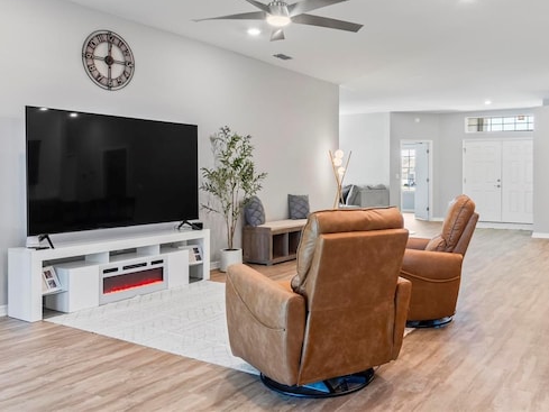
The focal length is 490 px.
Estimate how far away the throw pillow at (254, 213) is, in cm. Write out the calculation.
Edges: (254, 196), (254, 226)
Real size ≈ 40.9 cm
Size in pixels = 226 − 196 = 30 px
Depth = focal length × real size / size in pixels = 490 × 40.9 / 30 = 668.0 cm
